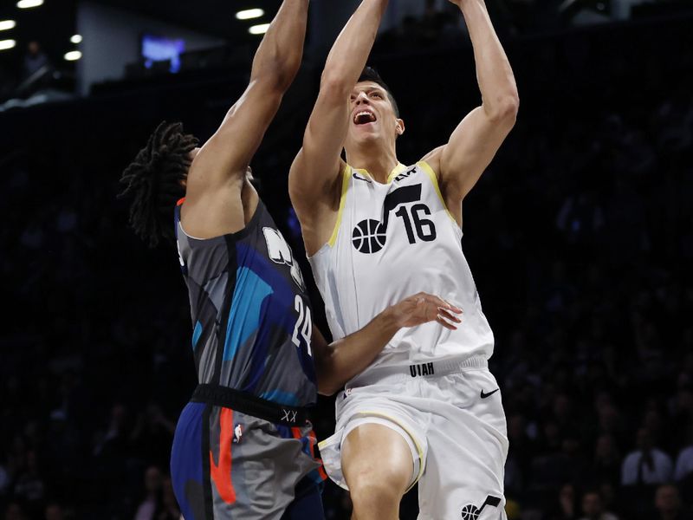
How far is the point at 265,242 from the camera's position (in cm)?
420

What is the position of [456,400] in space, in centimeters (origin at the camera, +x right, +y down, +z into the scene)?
(45, 58, 450)

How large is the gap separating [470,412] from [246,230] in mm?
1221

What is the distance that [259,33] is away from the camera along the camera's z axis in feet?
60.5

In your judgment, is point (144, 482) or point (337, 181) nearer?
point (337, 181)

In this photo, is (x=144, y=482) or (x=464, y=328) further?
(x=144, y=482)

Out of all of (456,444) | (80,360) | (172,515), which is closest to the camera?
(456,444)

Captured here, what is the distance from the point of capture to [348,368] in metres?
4.54

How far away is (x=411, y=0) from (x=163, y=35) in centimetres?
620

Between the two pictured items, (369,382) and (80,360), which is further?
(80,360)

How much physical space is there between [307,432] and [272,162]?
11488mm

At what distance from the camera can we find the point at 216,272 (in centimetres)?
408

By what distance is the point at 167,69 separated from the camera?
1714 cm

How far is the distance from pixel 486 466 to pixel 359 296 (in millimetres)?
881

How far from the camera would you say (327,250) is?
471 cm

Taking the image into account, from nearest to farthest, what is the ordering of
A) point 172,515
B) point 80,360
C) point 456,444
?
point 456,444 < point 172,515 < point 80,360

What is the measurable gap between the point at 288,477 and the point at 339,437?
0.50m

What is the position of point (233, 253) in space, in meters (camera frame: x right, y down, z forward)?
(-0.42, -0.02, 4.07)

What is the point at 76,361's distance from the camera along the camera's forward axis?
1484 cm

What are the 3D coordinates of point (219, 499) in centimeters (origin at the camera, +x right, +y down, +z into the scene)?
(-46, 86, 390)

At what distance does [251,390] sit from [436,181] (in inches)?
53.0

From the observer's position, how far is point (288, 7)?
4.26 m

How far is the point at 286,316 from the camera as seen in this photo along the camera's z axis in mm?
4098
